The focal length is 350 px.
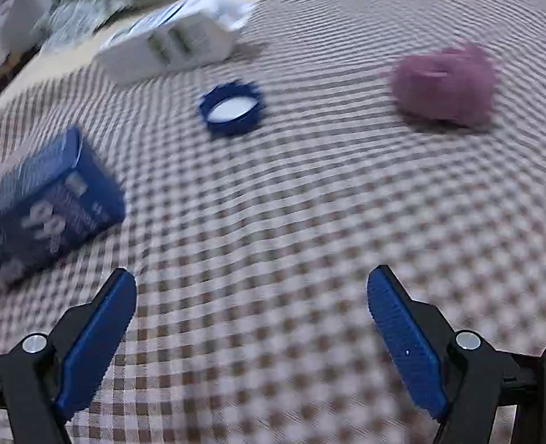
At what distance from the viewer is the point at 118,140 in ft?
1.057

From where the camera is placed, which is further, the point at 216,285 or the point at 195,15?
the point at 195,15

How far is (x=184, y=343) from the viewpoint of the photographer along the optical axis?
0.173 m

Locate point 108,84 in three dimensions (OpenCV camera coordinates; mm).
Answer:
(-240, -194, 440)

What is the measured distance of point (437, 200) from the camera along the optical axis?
191 millimetres

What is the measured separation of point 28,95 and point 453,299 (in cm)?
59.9

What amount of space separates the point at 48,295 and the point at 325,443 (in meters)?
0.207

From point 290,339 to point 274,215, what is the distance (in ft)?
0.263

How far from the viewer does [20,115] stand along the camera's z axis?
40.3 cm

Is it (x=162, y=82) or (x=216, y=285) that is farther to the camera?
(x=162, y=82)

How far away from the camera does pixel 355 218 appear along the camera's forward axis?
198mm

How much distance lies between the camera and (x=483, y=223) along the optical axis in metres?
0.173

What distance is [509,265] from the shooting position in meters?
0.153

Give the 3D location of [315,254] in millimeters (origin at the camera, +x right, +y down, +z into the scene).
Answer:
(23, 18, 190)

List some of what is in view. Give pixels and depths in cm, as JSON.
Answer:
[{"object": "blue cap", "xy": [231, 108], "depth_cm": 28.4}, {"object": "purple wad", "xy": [444, 88], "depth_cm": 20.5}, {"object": "white carton", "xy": [176, 42], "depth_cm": 36.2}, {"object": "blanket", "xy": [313, 227], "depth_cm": 20.2}, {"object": "blue box", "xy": [45, 205], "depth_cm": 20.9}]

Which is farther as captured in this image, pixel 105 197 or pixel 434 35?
pixel 434 35

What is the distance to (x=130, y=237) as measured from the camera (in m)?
0.231

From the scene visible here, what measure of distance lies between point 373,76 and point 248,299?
228 mm
